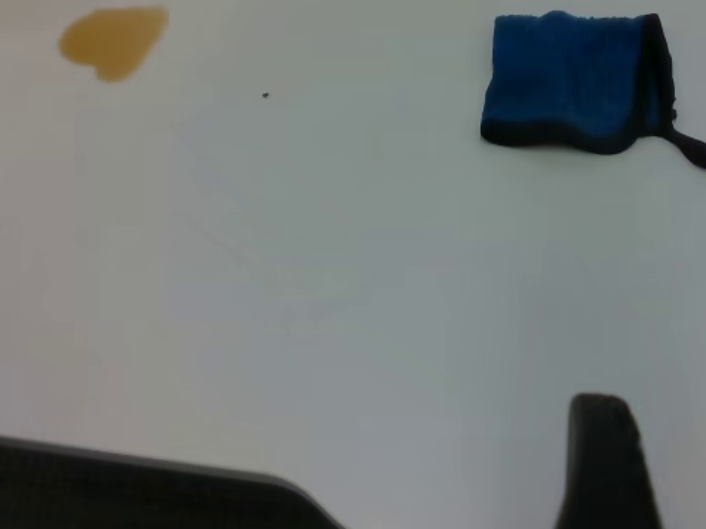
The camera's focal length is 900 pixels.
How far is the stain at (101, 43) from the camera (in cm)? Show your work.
Actual span ≈ 6.4 cm
Edge pixels: (60, 43), (154, 43)
Span in the image = 154 − 60 = 94 px
Depth = focal length × actual span ÷ span in the image = 900 × 6.4 ÷ 94 = 61.3 cm
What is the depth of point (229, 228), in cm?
54.2
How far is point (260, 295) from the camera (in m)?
0.519
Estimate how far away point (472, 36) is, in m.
0.626
